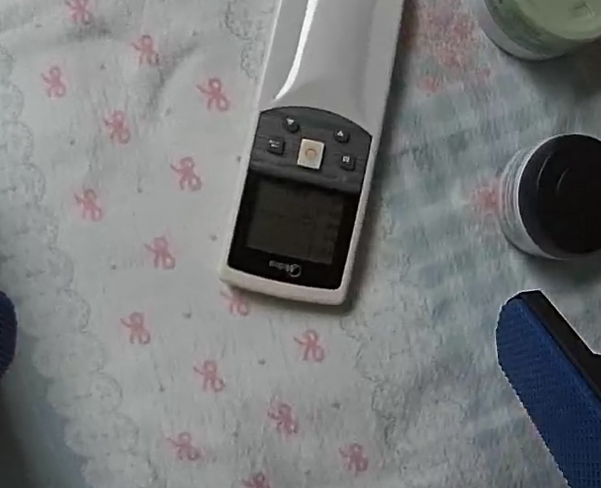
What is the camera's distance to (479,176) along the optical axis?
26.1 centimetres

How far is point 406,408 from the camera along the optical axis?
0.856 ft

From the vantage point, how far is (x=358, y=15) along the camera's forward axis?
23.5cm

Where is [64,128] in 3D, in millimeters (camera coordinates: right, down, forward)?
(-110, -51, 248)

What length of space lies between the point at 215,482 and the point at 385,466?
81 mm

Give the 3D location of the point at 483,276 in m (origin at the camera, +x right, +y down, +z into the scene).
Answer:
(0.086, 0.017, 0.261)

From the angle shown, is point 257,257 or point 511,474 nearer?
point 257,257

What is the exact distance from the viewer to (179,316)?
258 millimetres

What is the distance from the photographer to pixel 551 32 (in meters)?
0.219

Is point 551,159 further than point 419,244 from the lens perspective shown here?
No

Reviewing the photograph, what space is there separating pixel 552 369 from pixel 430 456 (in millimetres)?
186

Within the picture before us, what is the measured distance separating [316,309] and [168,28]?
0.146 m

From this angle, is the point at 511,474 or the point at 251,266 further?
the point at 511,474

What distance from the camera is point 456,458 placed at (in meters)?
0.262

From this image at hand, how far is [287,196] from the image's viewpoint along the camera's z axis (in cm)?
24.3

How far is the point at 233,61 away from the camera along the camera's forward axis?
249 millimetres

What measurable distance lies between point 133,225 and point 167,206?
0.018m

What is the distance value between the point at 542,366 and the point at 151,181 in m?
0.198

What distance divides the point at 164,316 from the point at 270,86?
0.114 meters

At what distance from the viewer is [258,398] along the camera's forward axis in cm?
25.9

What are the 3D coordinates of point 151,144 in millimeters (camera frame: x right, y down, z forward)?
(-68, -45, 253)
